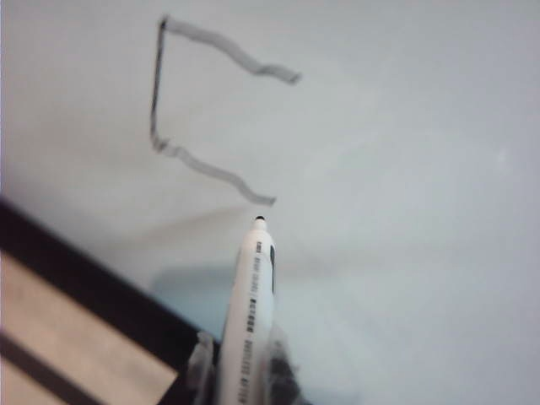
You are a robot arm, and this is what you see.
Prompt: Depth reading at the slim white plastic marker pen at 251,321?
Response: Looks like 10.4 cm.

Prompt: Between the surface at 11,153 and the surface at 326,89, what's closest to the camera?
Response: That's the surface at 326,89.

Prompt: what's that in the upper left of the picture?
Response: It's a dark, roughly C-shaped set of lines on the white surface, with two wavy strokes joined by a straighter one.

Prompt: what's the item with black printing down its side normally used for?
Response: It's used for writing or drawing.

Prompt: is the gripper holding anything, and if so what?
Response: Yes, it's holding a white marker pen with a black tip.

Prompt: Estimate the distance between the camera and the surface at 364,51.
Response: Roughly 14.5 cm.

